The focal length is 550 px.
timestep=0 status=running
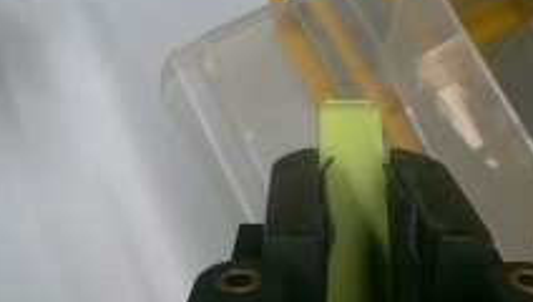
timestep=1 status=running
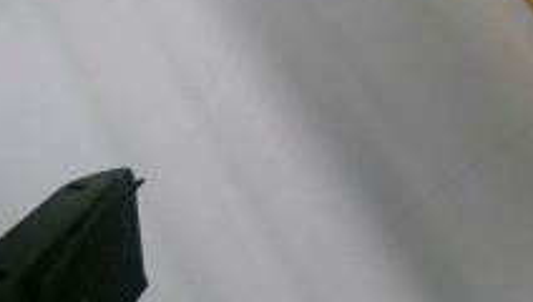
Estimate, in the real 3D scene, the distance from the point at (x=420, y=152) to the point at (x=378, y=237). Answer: about 2.1 inches
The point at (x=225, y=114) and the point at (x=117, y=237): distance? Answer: about 8.9 inches
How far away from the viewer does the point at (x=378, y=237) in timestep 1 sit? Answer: about 11.4 inches
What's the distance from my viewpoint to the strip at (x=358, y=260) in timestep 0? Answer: about 3.6 inches
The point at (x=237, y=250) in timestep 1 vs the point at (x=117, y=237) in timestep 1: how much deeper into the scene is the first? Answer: about 8.2 inches
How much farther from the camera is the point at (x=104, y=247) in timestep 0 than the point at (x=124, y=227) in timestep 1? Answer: 13.1 inches
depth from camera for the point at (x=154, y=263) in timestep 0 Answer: about 16.6 inches
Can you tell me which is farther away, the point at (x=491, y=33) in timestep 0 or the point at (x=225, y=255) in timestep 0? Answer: the point at (x=225, y=255) in timestep 0
